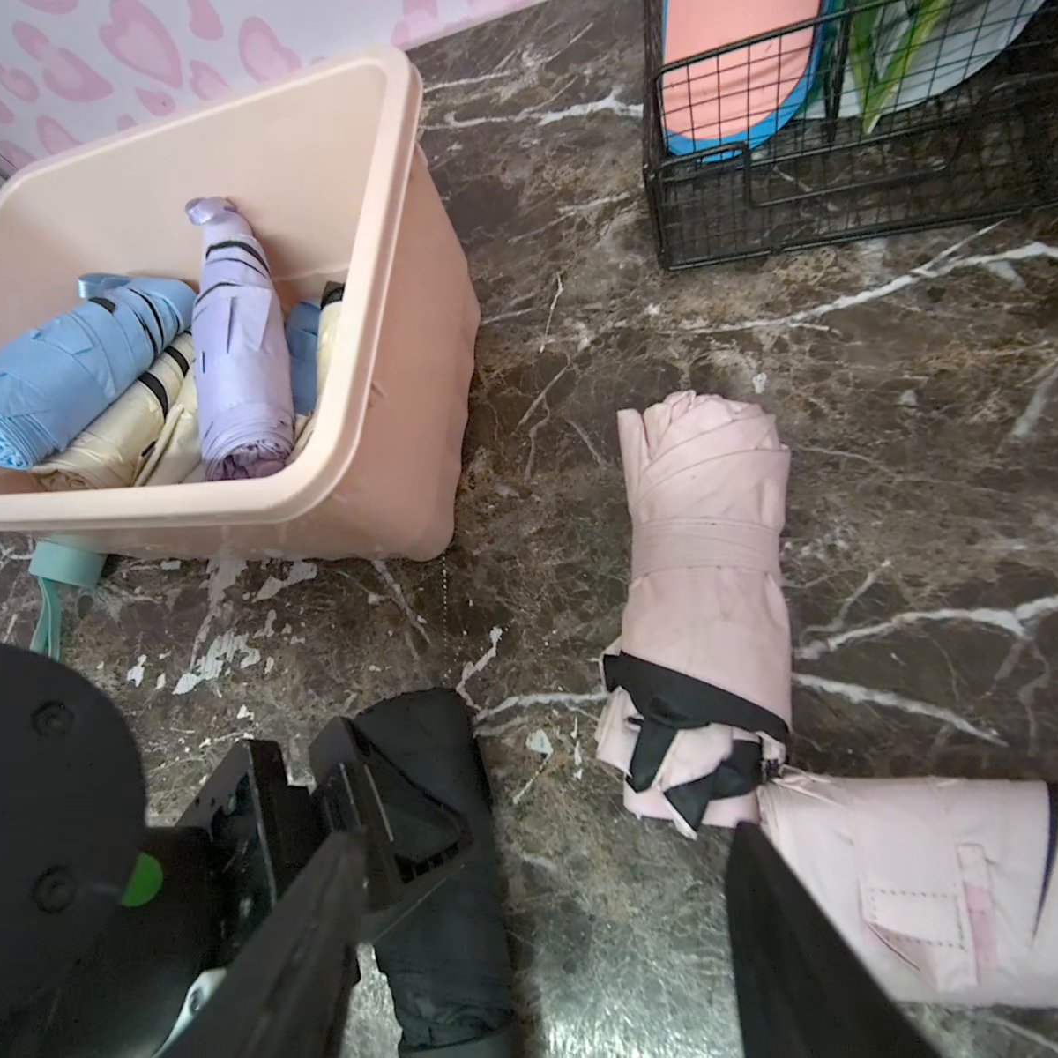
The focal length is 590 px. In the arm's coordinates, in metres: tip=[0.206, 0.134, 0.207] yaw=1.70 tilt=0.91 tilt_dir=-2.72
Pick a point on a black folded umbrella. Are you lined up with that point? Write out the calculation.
Black folded umbrella: at (449, 926)
Going straight down, the gripper lands at: (675, 826)
Gap right in the picture ≈ -0.092 m
Gap up in the picture ≈ -0.035 m
Picture right, in the arm's axes = (cos(yaw), sin(yaw)) = (cos(1.70), sin(1.70)) = (-0.129, 0.992)
Picture up, in the arm's axes = (-sin(yaw), cos(yaw)) = (-0.992, -0.129)
Move = gap right × picture right + gap up × picture up = -0.092 × (-0.129, 0.992) + (-0.035) × (-0.992, -0.129) = (0.047, -0.087) m
New position = tip + move = (0.206, 0.134) + (0.047, -0.087) = (0.253, 0.047) m
Distance to move = √(0.047² + (-0.087)²) = 0.099 m
Lined up (within 0.02 m)? 0.099 ≥ 0.02, so no
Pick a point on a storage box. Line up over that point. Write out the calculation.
Storage box: at (146, 515)
Going straight down, the gripper lands at: (675, 826)
Gap right in the picture ≈ -0.172 m
Gap up in the picture ≈ 0.104 m
Picture right, in the arm's axes = (cos(yaw), sin(yaw)) = (cos(1.70), sin(1.70)) = (-0.129, 0.992)
Picture up, in the arm's axes = (-sin(yaw), cos(yaw)) = (-0.992, -0.129)
Move = gap right × picture right + gap up × picture up = -0.172 × (-0.129, 0.992) + 0.104 × (-0.992, -0.129) = (-0.081, -0.184) m
New position = tip + move = (0.206, 0.134) + (-0.081, -0.184) = (0.125, -0.050) m
Distance to move = √((-0.081)² + (-0.184)²) = 0.201 m
Lined up to begin with (within 0.02 m)? 0.201 ≥ 0.02, so no
